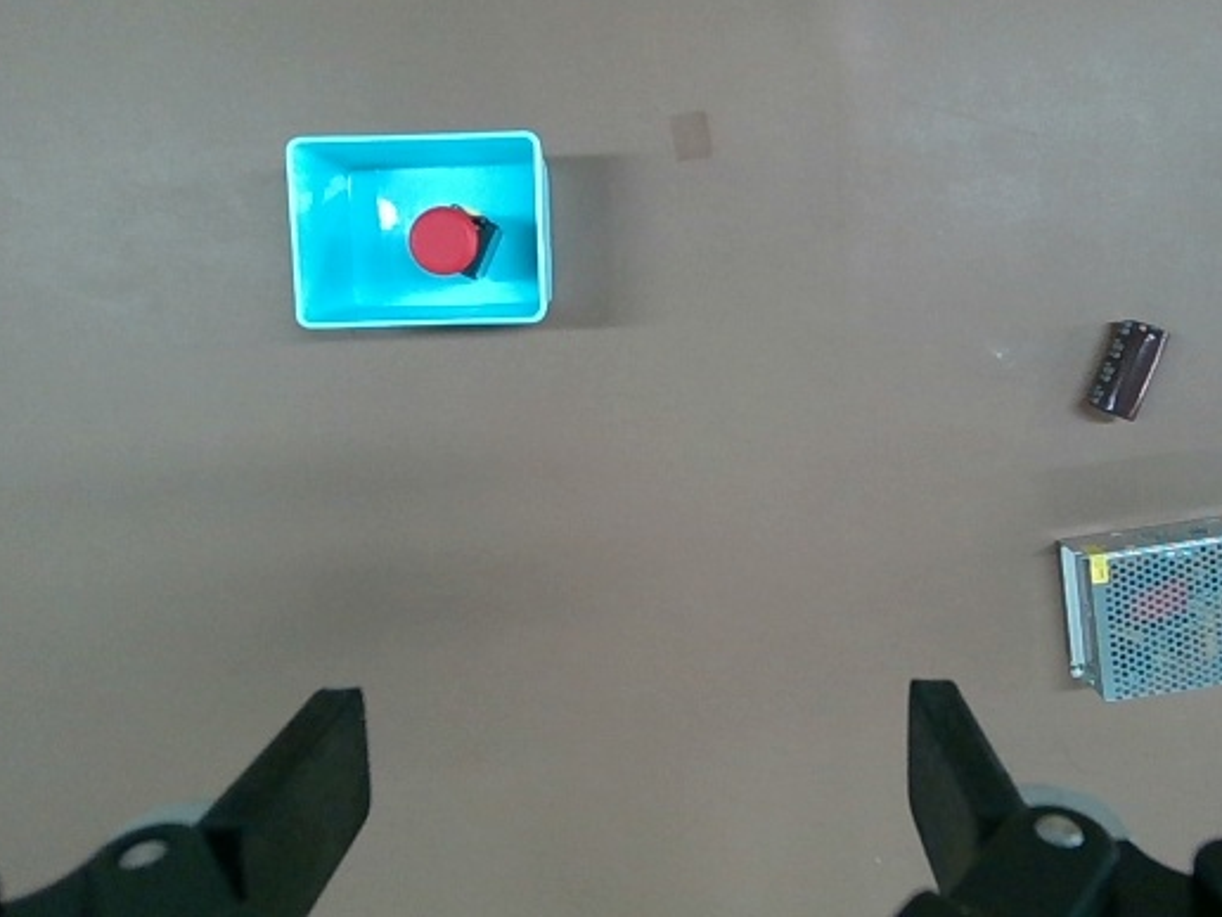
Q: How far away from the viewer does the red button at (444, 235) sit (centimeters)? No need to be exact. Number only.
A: 51
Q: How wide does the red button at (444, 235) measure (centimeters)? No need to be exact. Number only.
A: 4
